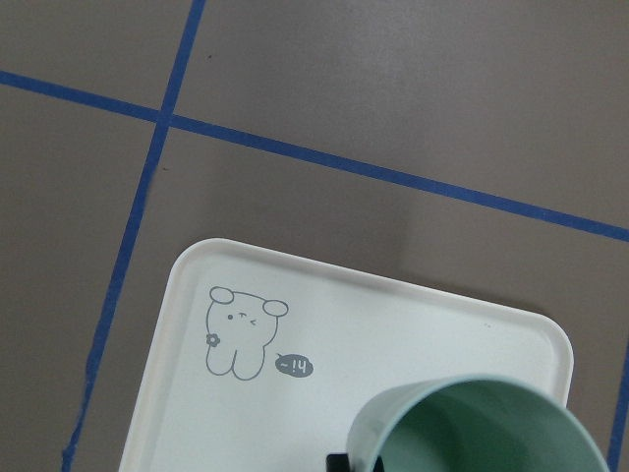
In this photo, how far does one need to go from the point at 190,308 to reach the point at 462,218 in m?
0.22

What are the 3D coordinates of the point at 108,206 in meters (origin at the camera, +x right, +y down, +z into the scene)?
(-0.157, -0.021, 0.346)

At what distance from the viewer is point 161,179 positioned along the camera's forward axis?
35.0 cm

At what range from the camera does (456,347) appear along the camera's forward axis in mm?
350

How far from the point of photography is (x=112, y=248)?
0.34 metres

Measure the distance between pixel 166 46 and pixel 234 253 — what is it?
172mm

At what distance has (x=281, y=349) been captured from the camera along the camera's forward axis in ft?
1.12

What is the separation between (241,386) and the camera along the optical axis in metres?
0.34

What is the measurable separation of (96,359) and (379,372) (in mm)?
213

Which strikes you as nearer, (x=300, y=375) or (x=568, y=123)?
(x=300, y=375)

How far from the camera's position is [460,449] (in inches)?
8.03

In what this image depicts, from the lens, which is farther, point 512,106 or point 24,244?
point 512,106

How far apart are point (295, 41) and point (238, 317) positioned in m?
0.22

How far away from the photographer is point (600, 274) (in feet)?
1.19

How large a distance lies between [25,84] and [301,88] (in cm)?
21.3

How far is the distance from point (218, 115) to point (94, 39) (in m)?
0.11

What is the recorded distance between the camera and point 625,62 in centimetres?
37.7

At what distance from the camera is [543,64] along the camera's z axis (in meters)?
0.37

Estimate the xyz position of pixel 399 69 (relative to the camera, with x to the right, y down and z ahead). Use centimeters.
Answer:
(6.8, -13.3, 36.6)

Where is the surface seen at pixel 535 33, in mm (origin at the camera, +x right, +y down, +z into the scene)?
(182, -166, 374)
